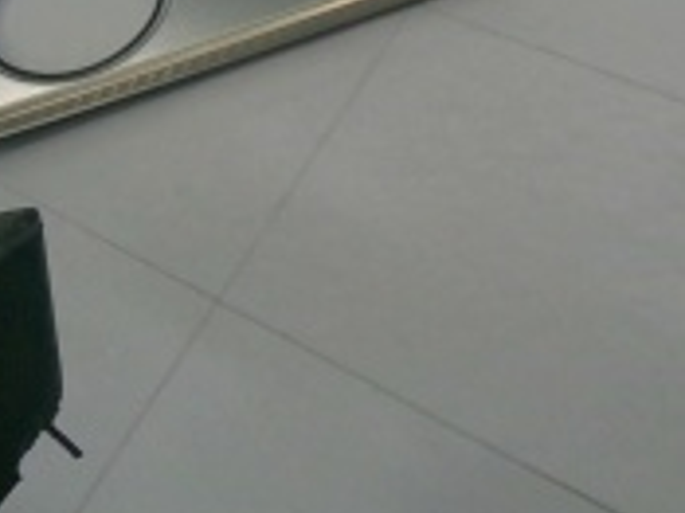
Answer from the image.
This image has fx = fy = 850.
Operator: Which has the lower depth value, the spot at (510,467) or the spot at (319,150)?
Robot: spot at (510,467)
Operator: Kindly provide the distance between the spot at (319,150) and the spot at (628,127). [cm]
Robot: 7.4
Operator: What's the distance to the spot at (456,370) from the camera position (cm)?
Robot: 18.2
Operator: Can you tell how far the spot at (428,346) is from the camera (cm)?
Robot: 18.5
Operator: Can you measure the spot at (632,186) to the spot at (440,460) (cm)?
Robot: 7.5
Operator: What's the depth of the spot at (440,460) in this frame (cm)?
Robot: 17.5
